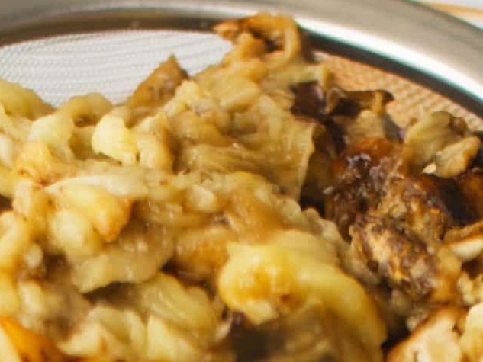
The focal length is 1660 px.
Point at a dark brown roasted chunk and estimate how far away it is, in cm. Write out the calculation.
Location: (405, 258)
Opposite edges: (352, 224), (455, 292)
Size in pixels = sqrt((455 - 352)^2 + (292 - 224)^2) = 123 px
True size: about 3.5 cm
Depth = focal length * true size / size in pixels = 1660 * 3.5 / 123 = 47.2 cm
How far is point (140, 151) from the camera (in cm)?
49.0
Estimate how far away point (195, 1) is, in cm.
61.7
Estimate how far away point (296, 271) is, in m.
0.453
